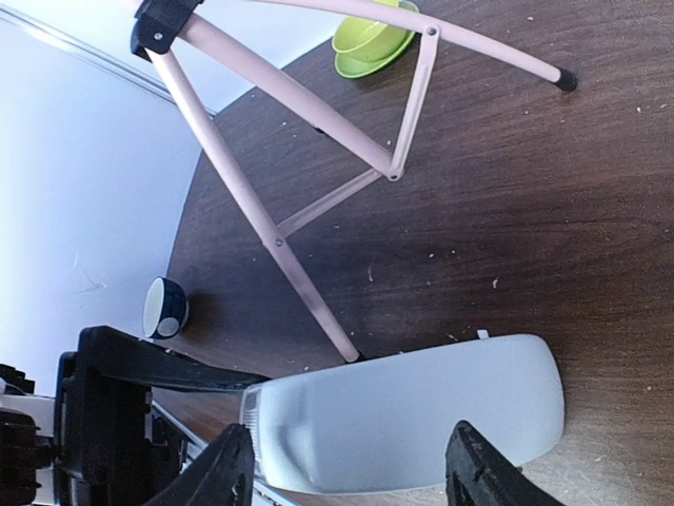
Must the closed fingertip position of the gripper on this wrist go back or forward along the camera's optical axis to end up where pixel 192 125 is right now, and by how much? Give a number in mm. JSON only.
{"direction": "forward", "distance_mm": 101}

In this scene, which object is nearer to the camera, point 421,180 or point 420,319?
point 420,319

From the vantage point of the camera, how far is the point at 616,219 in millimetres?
209

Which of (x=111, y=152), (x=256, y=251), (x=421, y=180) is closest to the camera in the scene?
(x=421, y=180)

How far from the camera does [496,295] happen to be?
26.2cm

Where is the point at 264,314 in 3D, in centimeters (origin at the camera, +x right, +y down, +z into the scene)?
(-10.0, 8.3, 45.3)

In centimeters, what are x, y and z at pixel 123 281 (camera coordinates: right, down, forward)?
(-50.5, 7.2, 72.0)

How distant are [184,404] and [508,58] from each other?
65.0cm

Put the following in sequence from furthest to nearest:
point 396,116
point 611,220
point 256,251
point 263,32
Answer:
point 263,32
point 256,251
point 396,116
point 611,220

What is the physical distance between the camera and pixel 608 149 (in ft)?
0.735

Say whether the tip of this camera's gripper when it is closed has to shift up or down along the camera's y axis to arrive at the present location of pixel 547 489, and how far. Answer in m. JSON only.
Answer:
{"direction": "down", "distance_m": 0.113}

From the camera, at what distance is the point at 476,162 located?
1.012 feet

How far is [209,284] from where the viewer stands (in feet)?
1.914

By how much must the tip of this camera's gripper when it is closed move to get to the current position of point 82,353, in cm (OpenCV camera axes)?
(-11.6, -0.9, 3.2)

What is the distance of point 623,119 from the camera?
0.217 metres

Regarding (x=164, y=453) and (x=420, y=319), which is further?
(x=420, y=319)

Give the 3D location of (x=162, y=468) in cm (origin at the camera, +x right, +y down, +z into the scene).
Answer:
(-9.3, 11.3, 14.5)

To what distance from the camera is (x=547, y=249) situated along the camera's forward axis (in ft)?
0.799

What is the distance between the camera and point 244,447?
8.7 centimetres

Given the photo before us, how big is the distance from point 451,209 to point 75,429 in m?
0.316

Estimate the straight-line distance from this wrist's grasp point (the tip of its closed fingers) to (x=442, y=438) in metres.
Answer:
0.041

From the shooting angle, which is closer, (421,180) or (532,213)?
(532,213)

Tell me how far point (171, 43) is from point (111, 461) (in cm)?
22.2

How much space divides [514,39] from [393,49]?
163mm

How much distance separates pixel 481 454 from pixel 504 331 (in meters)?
0.202

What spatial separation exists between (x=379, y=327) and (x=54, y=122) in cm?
83.1

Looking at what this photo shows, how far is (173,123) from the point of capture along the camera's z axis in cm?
84.0
